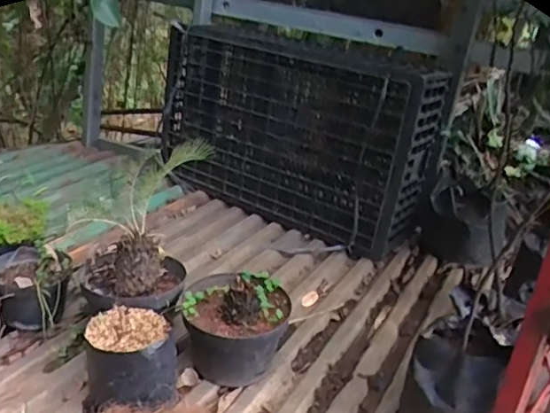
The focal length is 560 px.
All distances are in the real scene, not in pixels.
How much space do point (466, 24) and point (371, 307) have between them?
74.9 cm

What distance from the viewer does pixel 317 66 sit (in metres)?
1.558

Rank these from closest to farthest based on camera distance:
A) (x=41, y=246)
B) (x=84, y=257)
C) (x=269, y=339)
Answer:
(x=269, y=339) < (x=41, y=246) < (x=84, y=257)

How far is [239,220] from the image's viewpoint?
5.903 feet

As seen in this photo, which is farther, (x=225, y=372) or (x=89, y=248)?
(x=89, y=248)

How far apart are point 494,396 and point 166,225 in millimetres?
1088

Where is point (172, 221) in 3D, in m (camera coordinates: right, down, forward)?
(-0.320, 0.045, 1.739)

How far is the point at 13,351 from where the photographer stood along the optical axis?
1.101m

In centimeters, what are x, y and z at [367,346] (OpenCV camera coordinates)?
(21.0, 31.6, 128.6)

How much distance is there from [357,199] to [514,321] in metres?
0.625

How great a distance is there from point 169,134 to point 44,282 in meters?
0.921

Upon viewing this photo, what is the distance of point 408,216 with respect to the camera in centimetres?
176.1

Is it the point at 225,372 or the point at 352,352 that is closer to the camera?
the point at 225,372

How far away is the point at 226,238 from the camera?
5.527 ft

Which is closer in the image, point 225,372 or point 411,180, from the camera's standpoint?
point 225,372

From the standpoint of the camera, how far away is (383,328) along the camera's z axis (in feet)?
4.478

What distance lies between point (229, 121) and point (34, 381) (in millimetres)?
1025

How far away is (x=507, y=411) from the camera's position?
910 millimetres

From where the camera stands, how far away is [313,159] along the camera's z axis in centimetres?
166.4

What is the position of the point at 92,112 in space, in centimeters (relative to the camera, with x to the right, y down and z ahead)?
(-73.6, -37.7, 224.1)

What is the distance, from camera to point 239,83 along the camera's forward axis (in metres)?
1.716

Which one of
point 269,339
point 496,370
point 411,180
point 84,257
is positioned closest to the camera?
point 496,370

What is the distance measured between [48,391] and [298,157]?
0.975 metres
